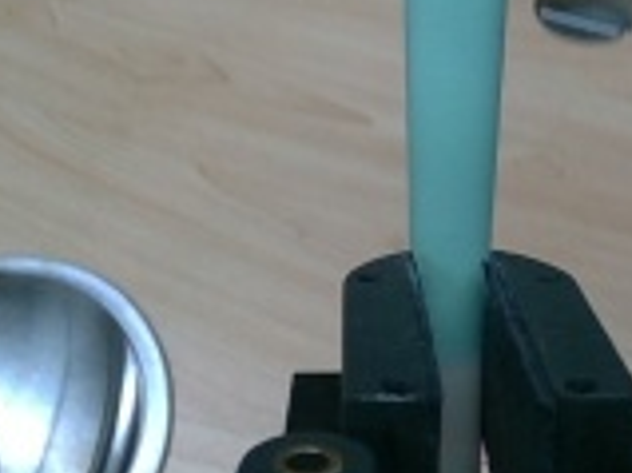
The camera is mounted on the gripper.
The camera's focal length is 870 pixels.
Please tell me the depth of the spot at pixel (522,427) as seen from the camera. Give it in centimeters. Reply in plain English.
The distance from the camera to the spot at pixel (522,427) is 8.1 cm.
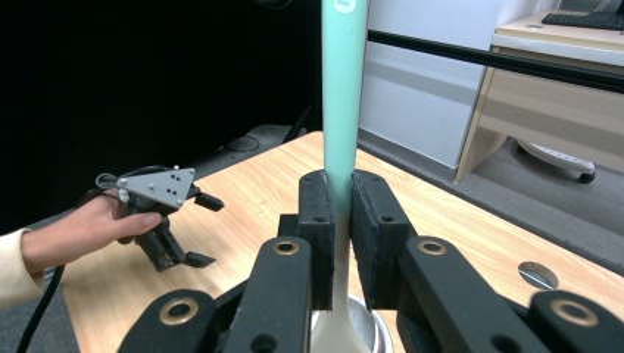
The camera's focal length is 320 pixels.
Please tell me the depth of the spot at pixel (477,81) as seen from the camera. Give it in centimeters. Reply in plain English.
The distance from the camera to the spot at pixel (477,81) is 136.0 cm.
